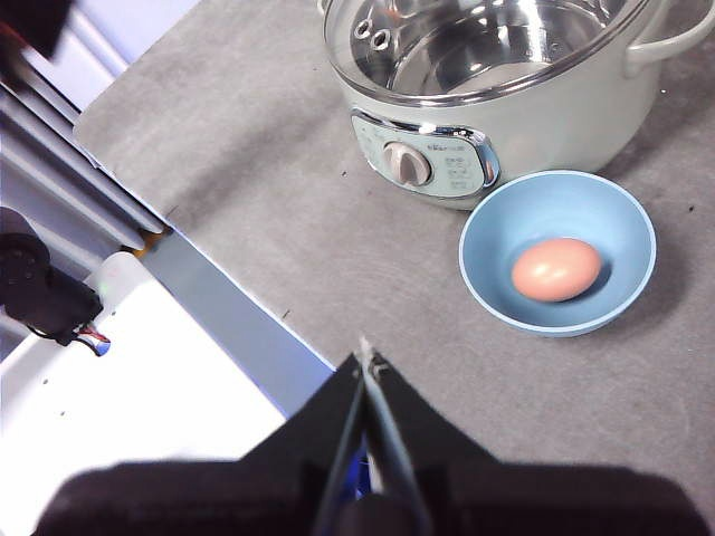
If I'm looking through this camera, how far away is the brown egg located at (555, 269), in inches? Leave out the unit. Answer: 13.3
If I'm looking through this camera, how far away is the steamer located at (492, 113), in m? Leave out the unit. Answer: 0.312
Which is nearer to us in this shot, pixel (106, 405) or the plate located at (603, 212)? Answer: plate located at (603, 212)
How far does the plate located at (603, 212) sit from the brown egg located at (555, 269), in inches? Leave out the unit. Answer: 2.3
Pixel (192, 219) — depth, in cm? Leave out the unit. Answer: 54.9
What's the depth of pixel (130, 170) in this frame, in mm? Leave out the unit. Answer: 634
